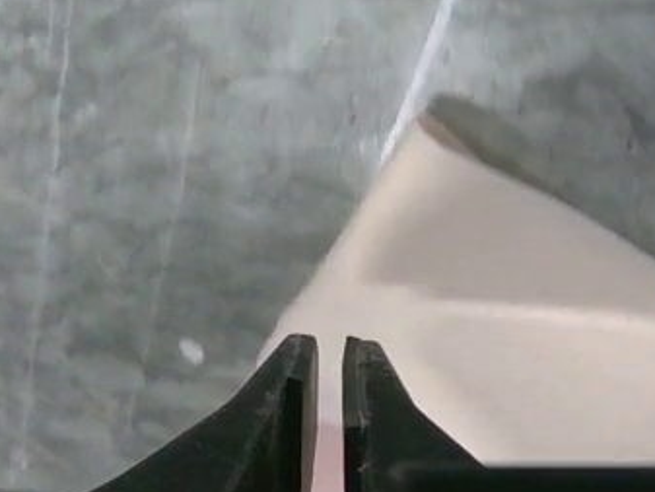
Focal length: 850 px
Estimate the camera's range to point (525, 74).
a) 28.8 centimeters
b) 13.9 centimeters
b) 13.9 centimeters
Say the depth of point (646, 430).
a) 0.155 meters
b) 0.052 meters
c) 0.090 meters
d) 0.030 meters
a) 0.155 meters
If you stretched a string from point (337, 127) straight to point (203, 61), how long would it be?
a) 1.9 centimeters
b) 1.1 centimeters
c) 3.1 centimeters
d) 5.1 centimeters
c) 3.1 centimeters
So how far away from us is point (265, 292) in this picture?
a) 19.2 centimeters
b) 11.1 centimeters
a) 19.2 centimeters
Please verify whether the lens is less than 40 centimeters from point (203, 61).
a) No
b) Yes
b) Yes
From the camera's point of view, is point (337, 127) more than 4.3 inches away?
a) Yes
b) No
a) Yes
